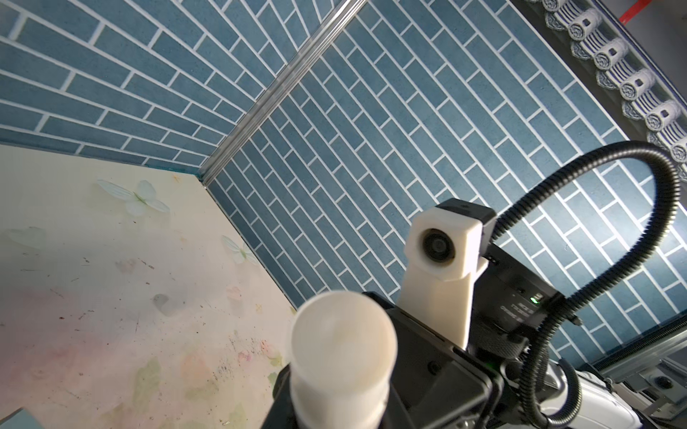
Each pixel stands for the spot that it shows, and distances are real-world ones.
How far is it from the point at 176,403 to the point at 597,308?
88.3cm

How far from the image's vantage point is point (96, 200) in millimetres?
400

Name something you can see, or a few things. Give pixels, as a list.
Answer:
- white glue stick (342,356)

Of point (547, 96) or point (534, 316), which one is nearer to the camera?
point (534, 316)

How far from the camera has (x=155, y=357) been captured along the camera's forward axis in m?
0.327

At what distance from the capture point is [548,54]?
535 millimetres

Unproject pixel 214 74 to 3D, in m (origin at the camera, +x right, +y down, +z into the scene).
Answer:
(-0.253, -0.316, 0.507)

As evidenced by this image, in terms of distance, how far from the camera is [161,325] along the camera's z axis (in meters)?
0.359

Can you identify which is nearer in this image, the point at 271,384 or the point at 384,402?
the point at 384,402

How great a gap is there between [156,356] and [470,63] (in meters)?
0.814

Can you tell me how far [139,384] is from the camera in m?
0.295

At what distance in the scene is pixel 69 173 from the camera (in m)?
0.391

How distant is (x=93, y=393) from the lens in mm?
259

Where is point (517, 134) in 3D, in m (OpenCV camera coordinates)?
(0.429, -0.219, 0.563)

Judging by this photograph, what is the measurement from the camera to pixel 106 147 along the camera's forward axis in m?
0.474

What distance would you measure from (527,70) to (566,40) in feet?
0.278

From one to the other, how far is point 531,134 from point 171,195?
2.755ft

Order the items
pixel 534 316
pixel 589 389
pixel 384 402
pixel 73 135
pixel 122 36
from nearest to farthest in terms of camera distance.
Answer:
pixel 384 402 < pixel 534 316 < pixel 589 389 < pixel 122 36 < pixel 73 135
